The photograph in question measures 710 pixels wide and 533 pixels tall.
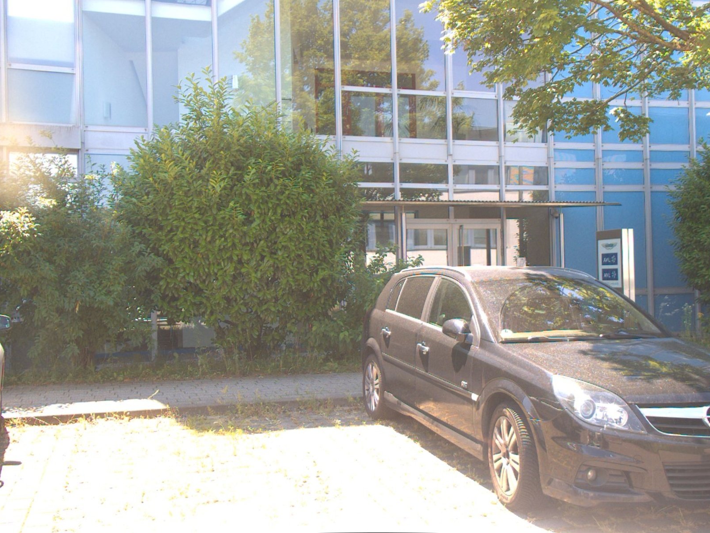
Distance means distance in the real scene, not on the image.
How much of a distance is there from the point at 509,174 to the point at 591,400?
13.5 metres

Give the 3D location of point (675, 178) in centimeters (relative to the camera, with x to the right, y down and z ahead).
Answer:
(652, -170, 1439)

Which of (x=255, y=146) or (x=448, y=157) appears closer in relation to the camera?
(x=255, y=146)

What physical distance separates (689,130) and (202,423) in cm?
1391

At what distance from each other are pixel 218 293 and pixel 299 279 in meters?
1.10

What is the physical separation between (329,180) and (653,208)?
8978mm

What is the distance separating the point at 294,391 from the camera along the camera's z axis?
823 cm

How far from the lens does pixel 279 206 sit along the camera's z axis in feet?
31.5

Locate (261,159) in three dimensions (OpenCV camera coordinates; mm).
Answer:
(-1282, -1404, 9890)

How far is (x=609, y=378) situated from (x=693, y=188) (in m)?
11.3

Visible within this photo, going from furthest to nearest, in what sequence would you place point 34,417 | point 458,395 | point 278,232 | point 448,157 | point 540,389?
1. point 448,157
2. point 278,232
3. point 34,417
4. point 458,395
5. point 540,389

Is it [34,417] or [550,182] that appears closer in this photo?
[34,417]

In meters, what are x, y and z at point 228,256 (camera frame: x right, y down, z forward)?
(-1.64, -0.12, 9.38)

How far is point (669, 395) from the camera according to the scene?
3.93 meters

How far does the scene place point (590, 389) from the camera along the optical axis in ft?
13.6

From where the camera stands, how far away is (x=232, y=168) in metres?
9.48

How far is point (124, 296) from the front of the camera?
967 centimetres

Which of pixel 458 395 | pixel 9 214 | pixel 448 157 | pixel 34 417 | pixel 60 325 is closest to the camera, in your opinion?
pixel 458 395

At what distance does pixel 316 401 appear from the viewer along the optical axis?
7733 mm

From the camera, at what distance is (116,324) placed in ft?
29.4

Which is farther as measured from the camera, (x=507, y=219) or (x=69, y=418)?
(x=507, y=219)

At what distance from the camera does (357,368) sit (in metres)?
9.92

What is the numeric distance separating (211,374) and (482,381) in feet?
17.2
